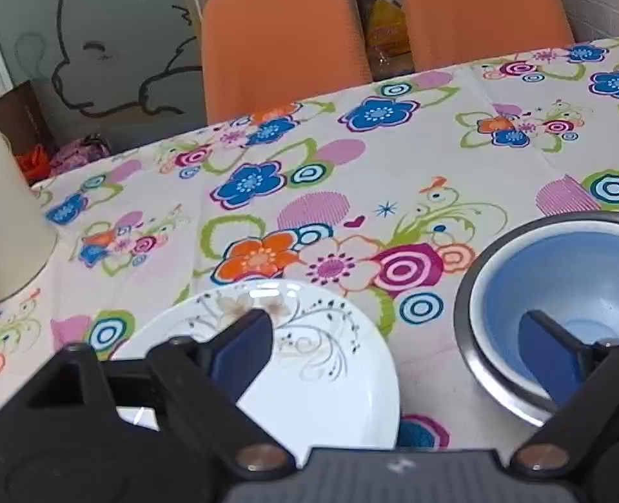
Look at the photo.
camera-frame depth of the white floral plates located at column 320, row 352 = 10.0 in
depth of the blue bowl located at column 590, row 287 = 9.0 in
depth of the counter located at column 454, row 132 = 17.2 in
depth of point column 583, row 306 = 9.2 in
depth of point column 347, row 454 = 2.4 in
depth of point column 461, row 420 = 8.7 in
